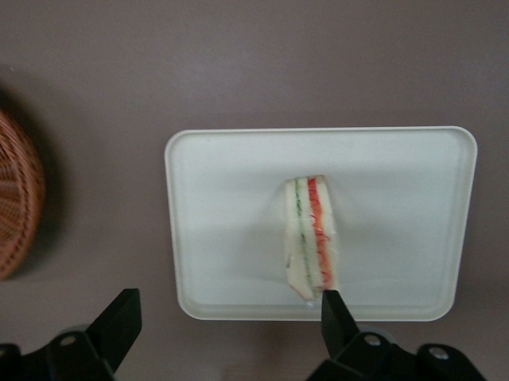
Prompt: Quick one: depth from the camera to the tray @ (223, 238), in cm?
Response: 41.7 centimeters

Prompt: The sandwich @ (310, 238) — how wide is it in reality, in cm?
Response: 5.9 centimeters

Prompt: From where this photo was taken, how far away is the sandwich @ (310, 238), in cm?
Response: 34.5 centimeters

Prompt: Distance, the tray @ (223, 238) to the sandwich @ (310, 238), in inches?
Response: 5.0 inches

